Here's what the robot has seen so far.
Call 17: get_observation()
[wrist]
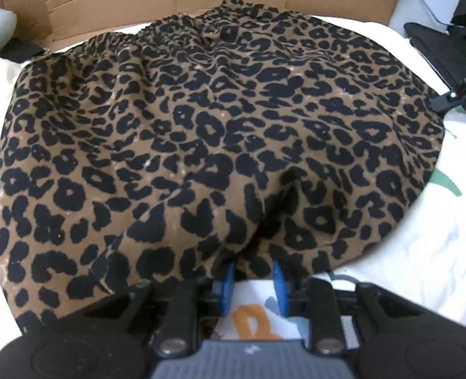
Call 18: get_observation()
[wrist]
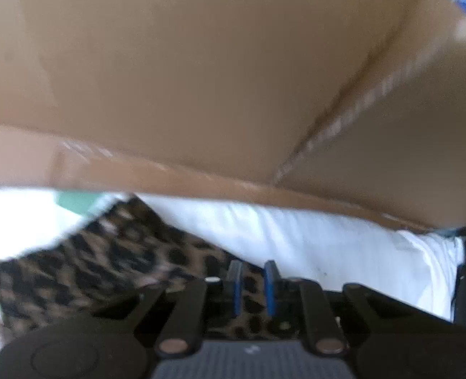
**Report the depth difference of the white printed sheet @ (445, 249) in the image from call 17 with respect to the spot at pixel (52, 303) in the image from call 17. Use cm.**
4.6 centimetres

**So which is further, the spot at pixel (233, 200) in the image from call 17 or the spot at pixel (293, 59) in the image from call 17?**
the spot at pixel (293, 59) in the image from call 17

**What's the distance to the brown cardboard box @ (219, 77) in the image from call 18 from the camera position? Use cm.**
13.6 centimetres

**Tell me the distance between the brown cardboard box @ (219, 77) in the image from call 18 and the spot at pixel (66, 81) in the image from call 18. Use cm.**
11.7 centimetres

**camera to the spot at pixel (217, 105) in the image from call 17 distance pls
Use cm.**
21.3 centimetres

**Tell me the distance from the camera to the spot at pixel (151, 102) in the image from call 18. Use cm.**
16.4 centimetres

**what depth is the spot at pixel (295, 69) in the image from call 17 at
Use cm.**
24.3 centimetres

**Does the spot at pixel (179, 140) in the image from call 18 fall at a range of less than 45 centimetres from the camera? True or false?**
true

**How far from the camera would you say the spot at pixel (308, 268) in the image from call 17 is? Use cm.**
15.0 centimetres

